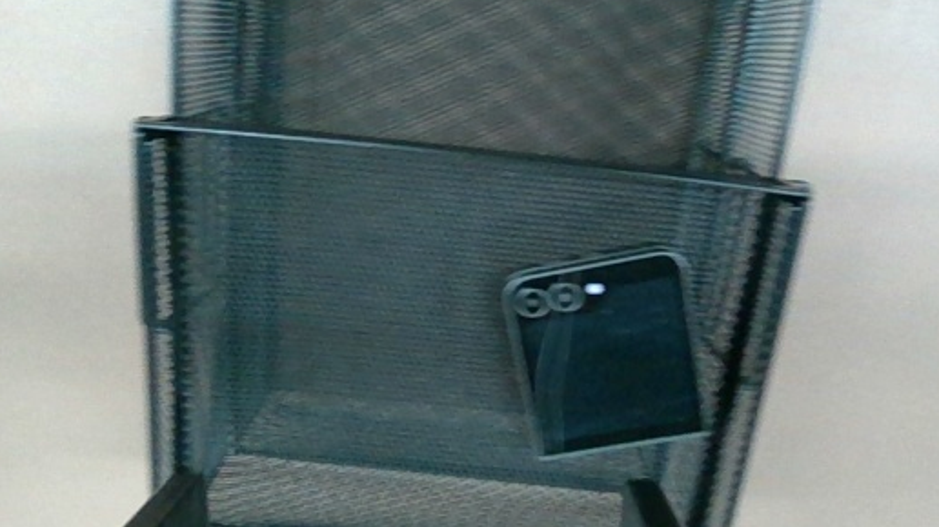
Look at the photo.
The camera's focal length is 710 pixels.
To grasp the phone at pixel <599, 328>, the gripper must open about 3 in.
